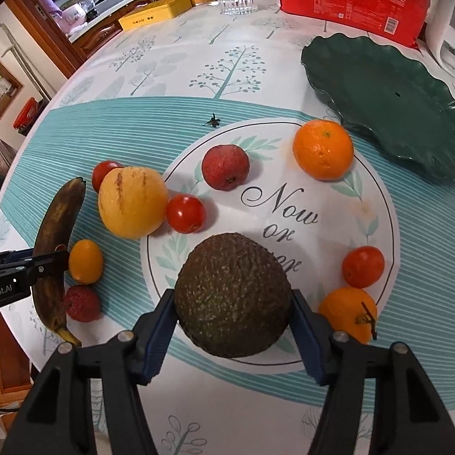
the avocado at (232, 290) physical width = 2.3 inches
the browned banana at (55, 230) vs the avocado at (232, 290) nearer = the avocado
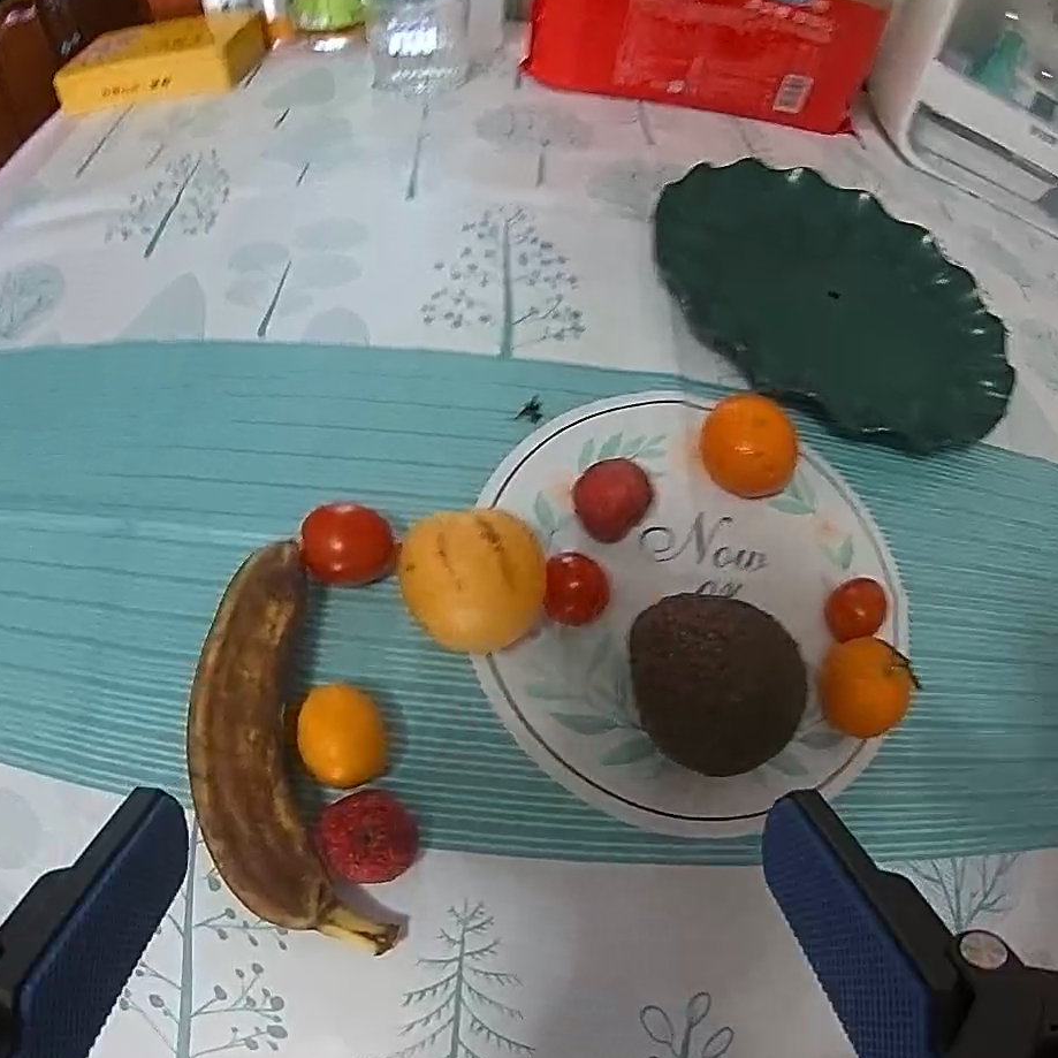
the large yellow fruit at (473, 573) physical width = 1.9 inches
